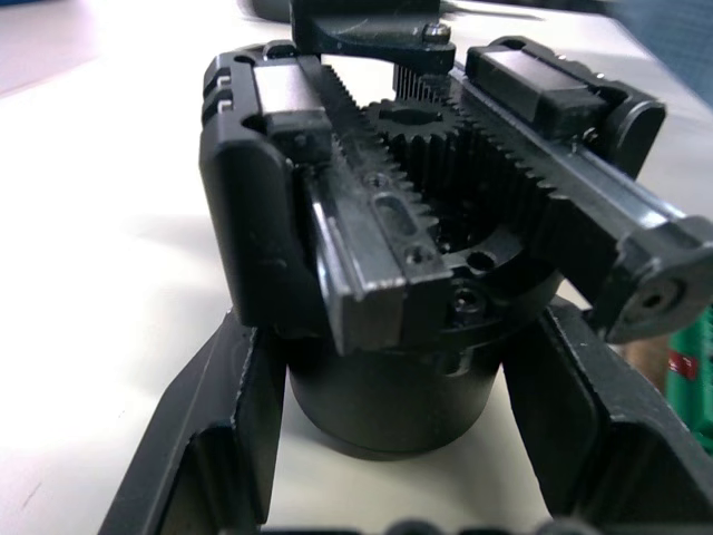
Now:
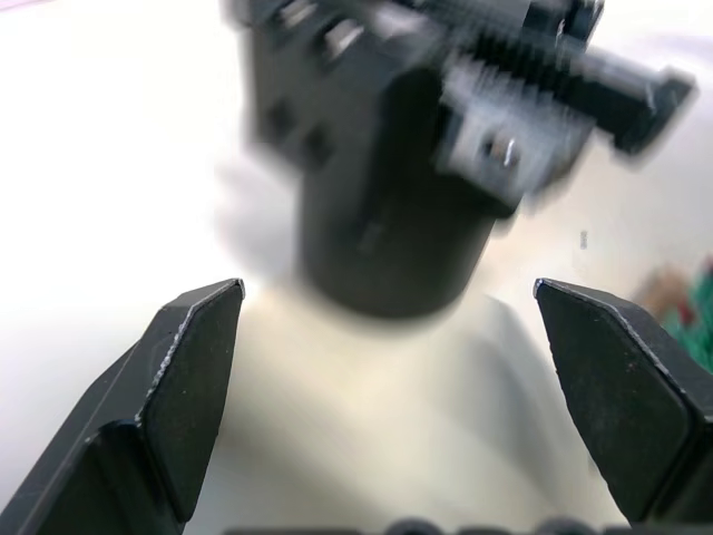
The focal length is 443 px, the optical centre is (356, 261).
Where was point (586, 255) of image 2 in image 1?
hidden
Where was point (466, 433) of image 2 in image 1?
out of view
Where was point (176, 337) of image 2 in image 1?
on the gripper
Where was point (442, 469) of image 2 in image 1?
out of view
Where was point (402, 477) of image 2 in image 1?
out of view
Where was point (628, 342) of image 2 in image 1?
on the gripper
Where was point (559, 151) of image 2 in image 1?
moved
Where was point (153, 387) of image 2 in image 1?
on the gripper
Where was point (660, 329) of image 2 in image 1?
on the gripper
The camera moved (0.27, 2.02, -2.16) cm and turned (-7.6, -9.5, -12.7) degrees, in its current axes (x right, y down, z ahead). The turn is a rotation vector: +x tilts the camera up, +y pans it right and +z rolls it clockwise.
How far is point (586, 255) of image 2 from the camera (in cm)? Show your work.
In image 1: hidden, so can't triangulate
Estimated depth ≈ 13.0 cm
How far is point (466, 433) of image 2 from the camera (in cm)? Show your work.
In image 1: out of view, so can't triangulate
Estimated depth ≈ 9.0 cm
